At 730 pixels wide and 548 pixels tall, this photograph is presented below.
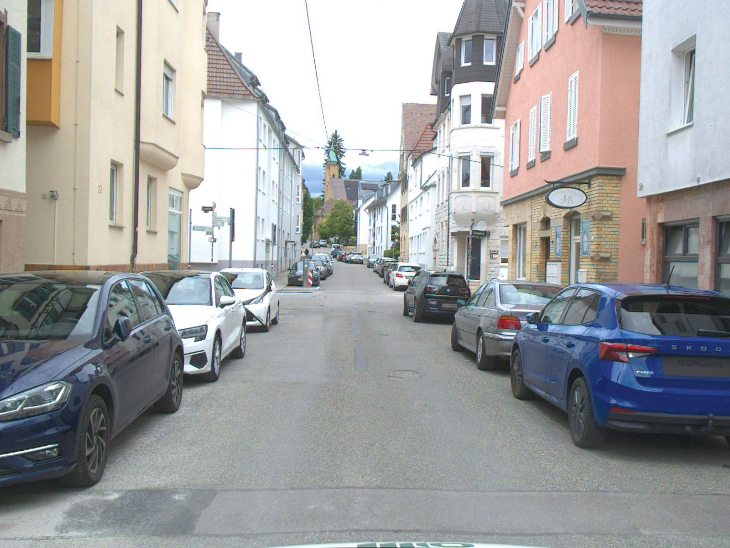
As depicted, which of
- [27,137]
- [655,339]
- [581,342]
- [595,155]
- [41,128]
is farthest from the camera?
[595,155]

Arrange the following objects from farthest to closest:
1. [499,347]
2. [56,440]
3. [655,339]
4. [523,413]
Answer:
1. [499,347]
2. [523,413]
3. [655,339]
4. [56,440]

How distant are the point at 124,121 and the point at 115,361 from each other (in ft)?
43.8

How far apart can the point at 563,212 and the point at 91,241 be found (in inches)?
485

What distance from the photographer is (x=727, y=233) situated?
38.5 feet

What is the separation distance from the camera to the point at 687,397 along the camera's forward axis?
18.4ft

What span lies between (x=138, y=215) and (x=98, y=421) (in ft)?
46.4

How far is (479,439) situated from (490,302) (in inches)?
215

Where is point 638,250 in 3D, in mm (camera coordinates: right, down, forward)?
(6551, -553, 17551)

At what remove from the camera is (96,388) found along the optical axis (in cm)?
507

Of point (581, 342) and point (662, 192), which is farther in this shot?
point (662, 192)

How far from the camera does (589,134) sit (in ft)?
59.8

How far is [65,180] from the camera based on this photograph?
15.6m

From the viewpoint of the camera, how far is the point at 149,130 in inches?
746

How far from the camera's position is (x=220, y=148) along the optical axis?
40696 millimetres

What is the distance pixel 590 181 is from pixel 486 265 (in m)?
22.1

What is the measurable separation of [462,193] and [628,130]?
74.4 ft

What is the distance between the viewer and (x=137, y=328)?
6840 millimetres

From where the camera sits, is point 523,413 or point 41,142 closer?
point 523,413

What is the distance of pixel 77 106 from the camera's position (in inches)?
612

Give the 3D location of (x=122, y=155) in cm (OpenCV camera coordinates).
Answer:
(-580, -271, 1775)

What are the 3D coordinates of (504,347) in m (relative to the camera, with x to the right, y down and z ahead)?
(2.13, 1.07, 11.16)
